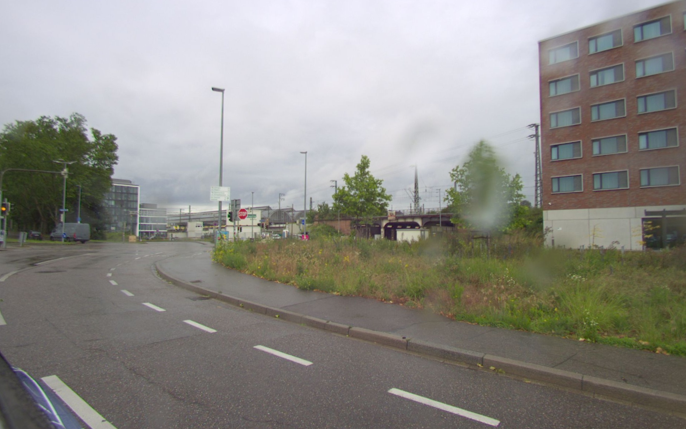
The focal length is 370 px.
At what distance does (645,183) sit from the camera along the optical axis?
30713 mm

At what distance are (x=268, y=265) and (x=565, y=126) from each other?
33.8 metres

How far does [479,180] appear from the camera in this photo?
52.6ft

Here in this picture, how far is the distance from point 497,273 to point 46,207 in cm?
9380

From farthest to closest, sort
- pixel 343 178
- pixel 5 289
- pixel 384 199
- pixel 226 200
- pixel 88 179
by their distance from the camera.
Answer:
pixel 88 179 → pixel 343 178 → pixel 384 199 → pixel 226 200 → pixel 5 289

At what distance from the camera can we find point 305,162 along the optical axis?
33834mm

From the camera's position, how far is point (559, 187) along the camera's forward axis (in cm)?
3470

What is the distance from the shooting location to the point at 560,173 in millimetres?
34467

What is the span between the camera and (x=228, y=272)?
12.8 m

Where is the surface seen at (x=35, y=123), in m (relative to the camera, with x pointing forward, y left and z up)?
(58.70, 49.49, 14.13)

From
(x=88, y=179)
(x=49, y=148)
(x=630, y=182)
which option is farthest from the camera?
(x=88, y=179)

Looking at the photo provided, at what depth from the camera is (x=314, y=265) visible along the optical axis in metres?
11.9

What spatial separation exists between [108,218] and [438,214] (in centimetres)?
6087

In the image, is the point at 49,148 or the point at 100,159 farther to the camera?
the point at 100,159

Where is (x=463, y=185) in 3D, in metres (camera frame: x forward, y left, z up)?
(16.93, -5.51, 1.27)

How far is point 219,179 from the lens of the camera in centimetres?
1943

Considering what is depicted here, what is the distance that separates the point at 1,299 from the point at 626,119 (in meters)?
40.3

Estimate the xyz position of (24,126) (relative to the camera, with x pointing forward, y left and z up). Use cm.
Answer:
(6521, 5698, 1518)

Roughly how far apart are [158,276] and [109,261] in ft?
25.2

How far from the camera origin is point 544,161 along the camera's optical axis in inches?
1391

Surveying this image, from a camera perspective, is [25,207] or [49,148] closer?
[49,148]

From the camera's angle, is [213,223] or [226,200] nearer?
[226,200]

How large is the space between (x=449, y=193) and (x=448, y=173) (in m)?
1.11
